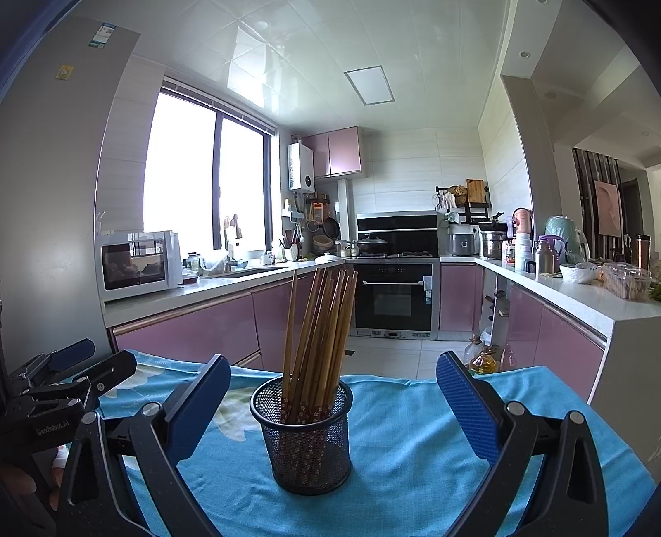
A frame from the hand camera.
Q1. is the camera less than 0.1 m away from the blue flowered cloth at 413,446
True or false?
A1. false

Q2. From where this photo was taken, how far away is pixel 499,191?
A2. approx. 1.88 m

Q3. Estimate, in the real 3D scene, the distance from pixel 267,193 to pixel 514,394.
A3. approx. 2.56 m

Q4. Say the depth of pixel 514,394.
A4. approx. 0.28 m

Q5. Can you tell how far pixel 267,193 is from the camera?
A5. approx. 2.40 m

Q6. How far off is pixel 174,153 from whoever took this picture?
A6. approx. 1.32 m

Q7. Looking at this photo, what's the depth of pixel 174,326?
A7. approx. 0.77 m

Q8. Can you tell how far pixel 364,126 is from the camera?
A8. approx. 2.43 m

